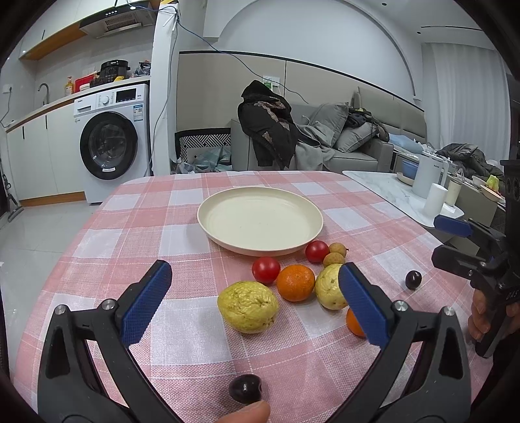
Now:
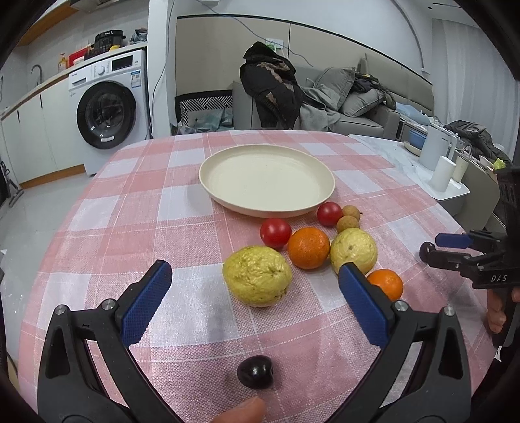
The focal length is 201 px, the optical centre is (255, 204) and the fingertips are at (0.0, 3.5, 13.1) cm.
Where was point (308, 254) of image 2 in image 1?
[294, 288]
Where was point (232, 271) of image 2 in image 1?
[226, 302]
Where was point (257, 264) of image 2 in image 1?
[247, 296]
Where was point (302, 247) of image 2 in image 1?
[289, 282]
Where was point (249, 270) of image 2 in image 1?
[240, 301]
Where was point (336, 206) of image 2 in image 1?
[323, 244]
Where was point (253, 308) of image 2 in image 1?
[244, 335]
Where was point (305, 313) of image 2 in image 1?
[292, 339]
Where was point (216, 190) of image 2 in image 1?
[213, 230]
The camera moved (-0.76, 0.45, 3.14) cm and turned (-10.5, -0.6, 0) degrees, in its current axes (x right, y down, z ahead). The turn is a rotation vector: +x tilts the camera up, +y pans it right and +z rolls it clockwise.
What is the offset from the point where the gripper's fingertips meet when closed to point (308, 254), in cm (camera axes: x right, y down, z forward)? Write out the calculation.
In image 1: (294, 288)
Lens distortion: too large to triangulate
Depth by eye ≈ 21.5 cm
Right of the camera ≈ 6.0 cm
Down from the camera ≈ 5.6 cm
Offset = (right, down, depth) - fingertips = (6.0, 5.6, 21.5) - (0.0, 3.5, 13.1) = (6.0, 2.1, 8.4) cm
Between the fingers? no
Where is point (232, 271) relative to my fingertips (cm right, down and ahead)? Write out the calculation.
In image 1: (226, 302)
Lens distortion: too large to triangulate
Depth by eye ≈ 17.9 cm
Right of the camera ≈ -2.1 cm
Down from the camera ≈ 6.2 cm
Offset = (right, down, depth) - fingertips = (-2.1, 6.2, 17.9) - (0.0, 3.5, 13.1) = (-2.1, 2.7, 4.8) cm
Between the fingers? no
